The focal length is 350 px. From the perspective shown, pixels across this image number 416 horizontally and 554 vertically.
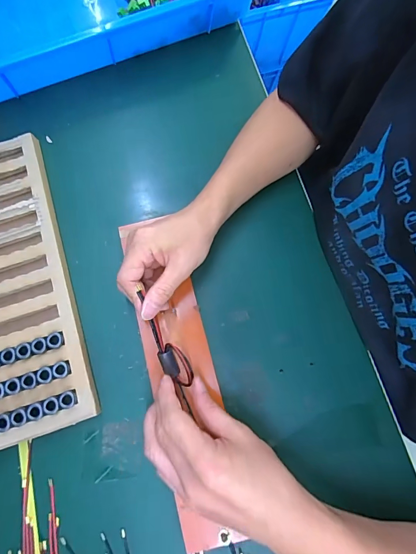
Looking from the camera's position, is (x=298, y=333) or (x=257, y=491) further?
(x=298, y=333)

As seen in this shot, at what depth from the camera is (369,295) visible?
0.380 meters

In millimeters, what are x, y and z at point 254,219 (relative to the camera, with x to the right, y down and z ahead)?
(54, -73, 434)

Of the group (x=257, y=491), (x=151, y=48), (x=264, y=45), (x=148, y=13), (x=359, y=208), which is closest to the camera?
(x=257, y=491)

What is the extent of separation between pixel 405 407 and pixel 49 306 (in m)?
0.401

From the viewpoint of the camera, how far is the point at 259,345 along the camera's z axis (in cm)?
42.4

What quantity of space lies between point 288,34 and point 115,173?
780 millimetres

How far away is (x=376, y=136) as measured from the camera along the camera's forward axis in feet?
0.993

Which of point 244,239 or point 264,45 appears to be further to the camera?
point 264,45

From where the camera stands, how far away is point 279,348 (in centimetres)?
42.6

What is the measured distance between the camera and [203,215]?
36.8 cm

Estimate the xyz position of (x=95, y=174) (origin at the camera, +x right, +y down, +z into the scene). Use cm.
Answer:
(-14.9, -13.7, 44.0)

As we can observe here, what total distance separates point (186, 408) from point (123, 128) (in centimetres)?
36.2

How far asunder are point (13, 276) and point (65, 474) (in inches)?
8.86

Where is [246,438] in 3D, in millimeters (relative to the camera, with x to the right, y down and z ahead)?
(30, 133, 320)

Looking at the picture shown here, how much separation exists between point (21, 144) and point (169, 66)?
23.8cm

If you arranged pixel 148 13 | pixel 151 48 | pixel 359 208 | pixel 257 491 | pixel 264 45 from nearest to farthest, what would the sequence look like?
pixel 257 491, pixel 359 208, pixel 148 13, pixel 151 48, pixel 264 45

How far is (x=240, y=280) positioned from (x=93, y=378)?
0.200 m

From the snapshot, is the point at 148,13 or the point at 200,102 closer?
the point at 148,13

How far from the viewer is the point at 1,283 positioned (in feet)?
1.279

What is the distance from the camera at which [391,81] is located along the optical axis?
0.908 feet

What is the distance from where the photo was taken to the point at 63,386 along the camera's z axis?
376 millimetres

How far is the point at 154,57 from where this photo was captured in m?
0.475
